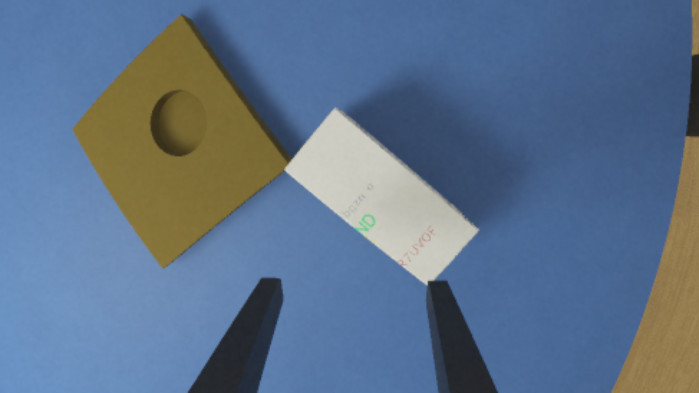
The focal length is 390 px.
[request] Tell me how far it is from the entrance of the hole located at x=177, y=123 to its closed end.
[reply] 1.0 cm
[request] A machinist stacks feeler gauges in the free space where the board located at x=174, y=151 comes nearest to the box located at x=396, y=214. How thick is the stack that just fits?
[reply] 0.5 cm
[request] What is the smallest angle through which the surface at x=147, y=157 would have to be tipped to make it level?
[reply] 0°
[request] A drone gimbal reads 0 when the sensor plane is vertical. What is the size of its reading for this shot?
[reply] 79°
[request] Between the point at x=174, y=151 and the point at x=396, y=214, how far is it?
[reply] 14.4 cm
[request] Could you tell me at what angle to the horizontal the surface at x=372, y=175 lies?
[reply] 0°
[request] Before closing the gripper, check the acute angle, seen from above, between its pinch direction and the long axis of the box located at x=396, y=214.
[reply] 40°
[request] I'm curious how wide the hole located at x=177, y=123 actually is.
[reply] 3.9 cm
